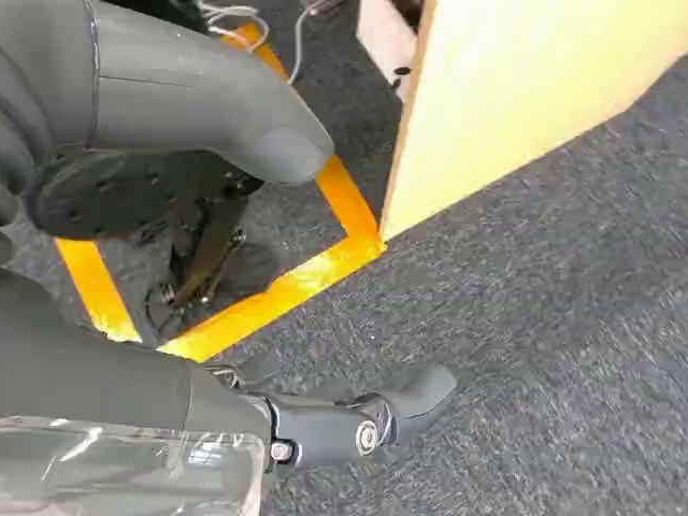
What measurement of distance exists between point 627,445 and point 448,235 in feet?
1.530

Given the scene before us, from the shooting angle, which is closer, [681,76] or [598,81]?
[598,81]

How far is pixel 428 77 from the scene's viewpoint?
436 mm

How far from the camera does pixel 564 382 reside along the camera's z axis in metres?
0.816

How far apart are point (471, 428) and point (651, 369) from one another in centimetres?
34.6

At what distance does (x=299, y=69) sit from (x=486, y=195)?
0.472 m

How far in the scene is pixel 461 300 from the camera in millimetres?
853

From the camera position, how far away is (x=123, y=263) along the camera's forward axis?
33.44 inches

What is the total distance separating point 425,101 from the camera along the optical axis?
18.72 inches

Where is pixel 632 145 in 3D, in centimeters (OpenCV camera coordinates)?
(59.5, -23.2, 96.9)

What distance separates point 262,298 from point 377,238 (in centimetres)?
24.2

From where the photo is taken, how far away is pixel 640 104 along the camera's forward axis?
1.001 meters

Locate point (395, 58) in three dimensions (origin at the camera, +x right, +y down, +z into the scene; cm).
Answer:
(9.9, -38.8, 90.8)

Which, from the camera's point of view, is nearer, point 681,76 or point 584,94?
point 584,94

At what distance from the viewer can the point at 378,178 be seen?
921 millimetres

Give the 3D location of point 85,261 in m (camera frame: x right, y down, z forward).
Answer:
(-0.480, 0.007, 0.847)

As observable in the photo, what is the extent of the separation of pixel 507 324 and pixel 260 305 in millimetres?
446

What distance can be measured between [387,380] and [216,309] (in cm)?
32.7

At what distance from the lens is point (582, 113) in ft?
2.723

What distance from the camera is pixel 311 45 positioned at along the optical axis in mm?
1010
